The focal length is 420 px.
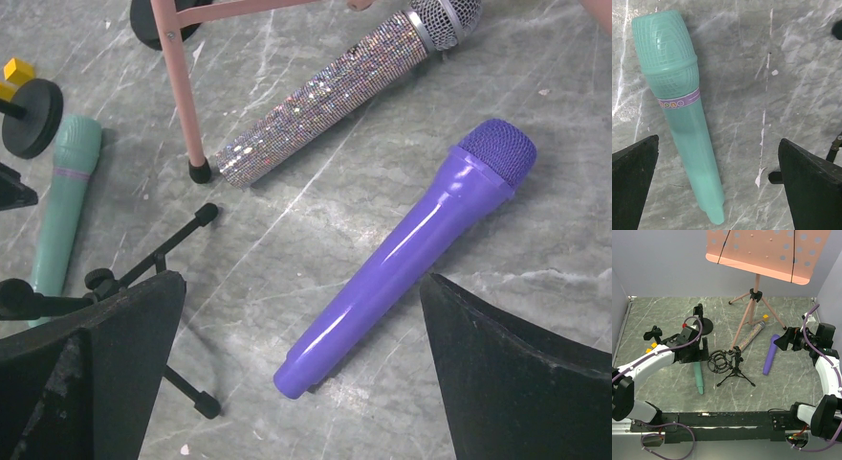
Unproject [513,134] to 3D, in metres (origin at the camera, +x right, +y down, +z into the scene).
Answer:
(0.122, -0.056, 0.238)

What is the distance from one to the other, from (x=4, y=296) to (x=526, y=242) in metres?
0.318

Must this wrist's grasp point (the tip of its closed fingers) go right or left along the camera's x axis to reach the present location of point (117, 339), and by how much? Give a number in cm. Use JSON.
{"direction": "left", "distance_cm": 4.4}

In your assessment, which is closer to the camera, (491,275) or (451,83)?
(491,275)

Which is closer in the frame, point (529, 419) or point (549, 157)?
point (529, 419)

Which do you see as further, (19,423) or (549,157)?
(549,157)

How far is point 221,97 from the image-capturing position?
1.351 ft

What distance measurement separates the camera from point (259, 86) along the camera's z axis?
0.392m

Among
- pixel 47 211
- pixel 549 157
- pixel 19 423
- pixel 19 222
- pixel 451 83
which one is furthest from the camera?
pixel 19 222

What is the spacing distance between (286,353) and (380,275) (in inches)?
4.32

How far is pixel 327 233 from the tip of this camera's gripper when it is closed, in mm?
183

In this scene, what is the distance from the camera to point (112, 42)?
1.691 feet

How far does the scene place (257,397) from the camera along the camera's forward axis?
0.333m

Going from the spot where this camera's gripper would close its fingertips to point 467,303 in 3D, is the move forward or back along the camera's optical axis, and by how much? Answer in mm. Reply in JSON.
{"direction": "back", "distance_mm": 43}

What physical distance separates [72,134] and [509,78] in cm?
42.8

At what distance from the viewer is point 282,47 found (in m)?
0.389

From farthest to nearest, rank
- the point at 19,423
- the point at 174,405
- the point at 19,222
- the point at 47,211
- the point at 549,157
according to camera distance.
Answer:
the point at 19,222
the point at 47,211
the point at 174,405
the point at 549,157
the point at 19,423

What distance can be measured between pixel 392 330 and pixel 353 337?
3.3 centimetres

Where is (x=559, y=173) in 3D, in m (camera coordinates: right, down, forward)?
(0.164, -0.036, 0.262)

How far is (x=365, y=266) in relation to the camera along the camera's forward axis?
28.0 cm

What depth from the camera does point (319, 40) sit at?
0.371 m

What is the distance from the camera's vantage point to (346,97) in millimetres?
309

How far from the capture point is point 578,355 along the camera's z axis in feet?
0.240

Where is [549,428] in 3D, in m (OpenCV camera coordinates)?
(0.040, 0.032, 0.066)

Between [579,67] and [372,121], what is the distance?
144 millimetres

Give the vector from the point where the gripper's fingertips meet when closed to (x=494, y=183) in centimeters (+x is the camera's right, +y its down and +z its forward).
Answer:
(11.3, -4.5, 9.0)

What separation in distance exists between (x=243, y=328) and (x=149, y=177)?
19.9 cm
